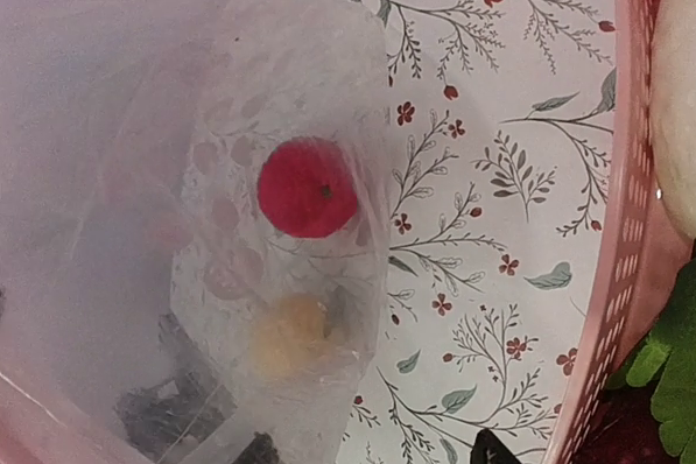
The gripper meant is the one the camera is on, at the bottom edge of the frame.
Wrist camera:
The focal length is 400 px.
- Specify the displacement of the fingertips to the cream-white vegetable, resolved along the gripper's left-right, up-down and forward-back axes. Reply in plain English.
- 4.6 inches right, 2.9 inches up and 2.1 inches forward to reach the cream-white vegetable.
